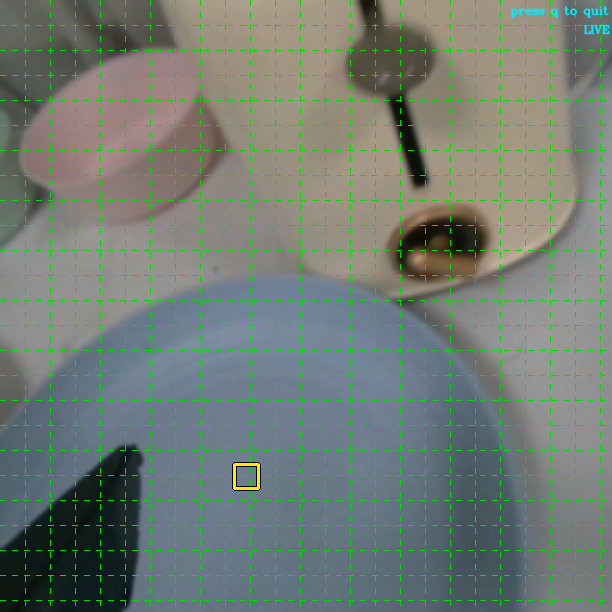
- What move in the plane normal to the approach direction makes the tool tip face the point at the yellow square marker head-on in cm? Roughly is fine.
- Left: 4 centimeters / down: 12 centimeters
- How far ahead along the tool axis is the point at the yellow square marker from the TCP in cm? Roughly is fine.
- Approximately 12 centimeters
